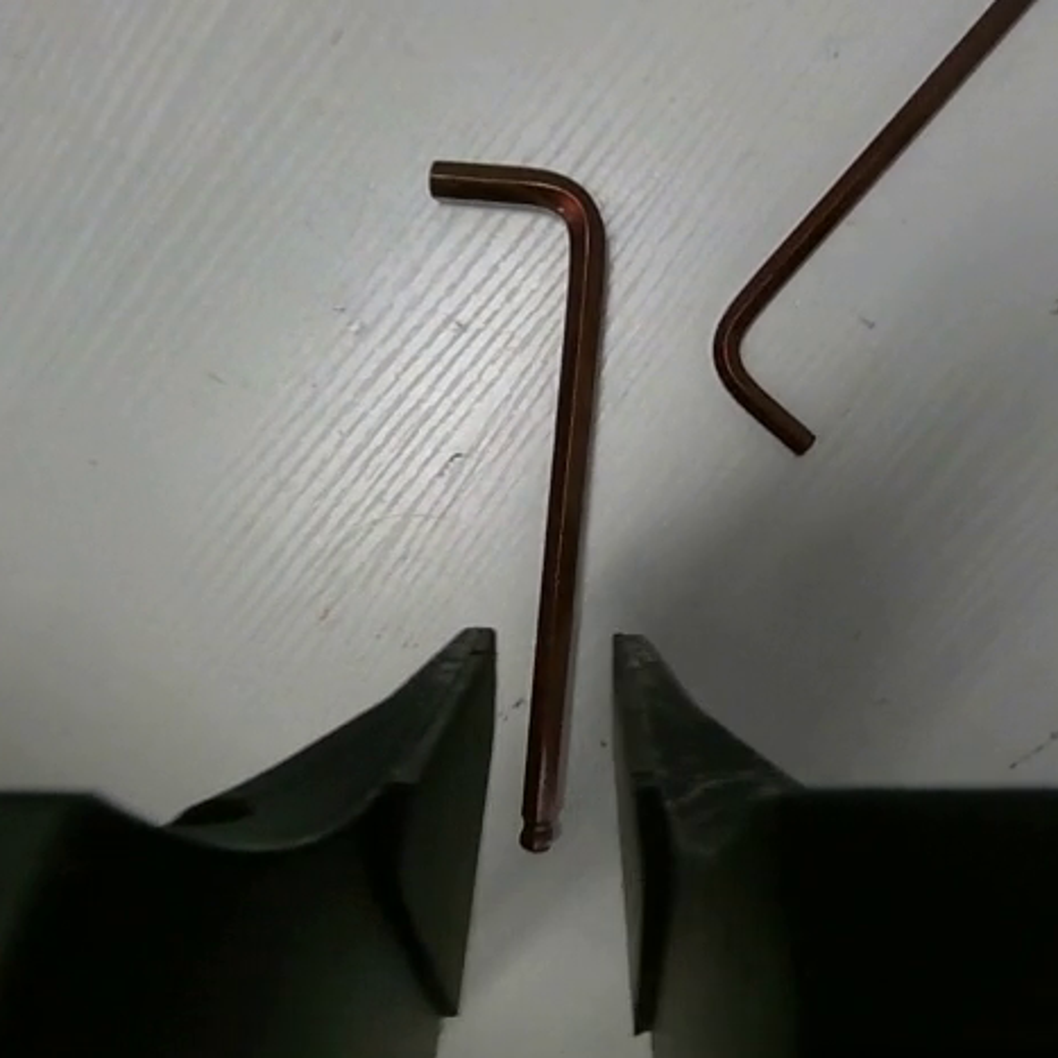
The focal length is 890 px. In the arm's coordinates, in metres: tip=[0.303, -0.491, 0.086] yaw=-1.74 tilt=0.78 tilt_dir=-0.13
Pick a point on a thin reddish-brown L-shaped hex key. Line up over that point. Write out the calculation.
Thin reddish-brown L-shaped hex key: pixel (547, 191)
Where the gripper would land: (572, 596)
Gap right in the picture ≈ -0.005 m
Gap up in the picture ≈ 0.091 m
Picture right, in the arm's axes = (cos(yaw), sin(yaw)) = (cos(-1.74), sin(-1.74)) = (-0.168, -0.986)
Picture up, in the arm's axes = (-sin(yaw), cos(yaw)) = (0.986, -0.168)
Move = gap right × picture right + gap up × picture up = -0.005 × (-0.168, -0.986) + 0.091 × (0.986, -0.168) = (0.091, -0.010) m
Target = tip + move = (0.303, -0.491) + (0.091, -0.010) = (0.394, -0.501) m
Distance to move = √(0.091² + (-0.010)²) = 0.092 m
Lined up before the move (within 0.02 m)? 0.092 ≥ 0.02, so no
